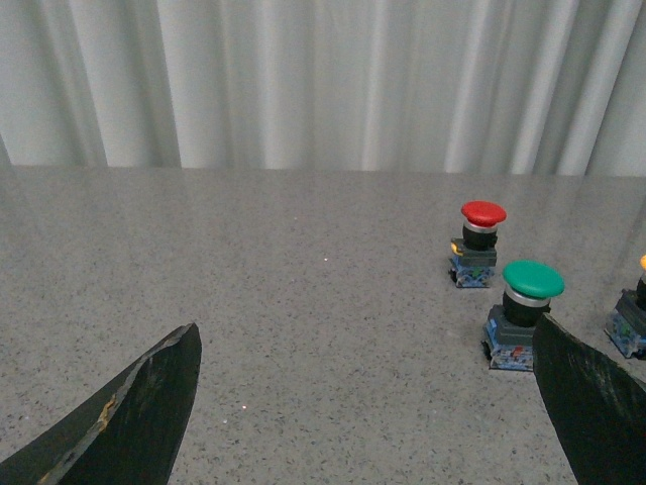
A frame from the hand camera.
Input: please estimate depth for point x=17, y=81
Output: 62.3 centimeters.
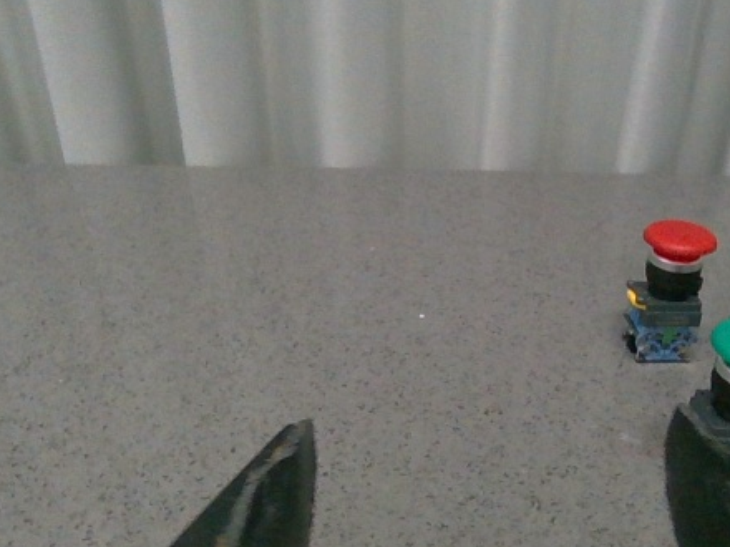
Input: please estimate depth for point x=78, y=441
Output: 32.9 centimeters.
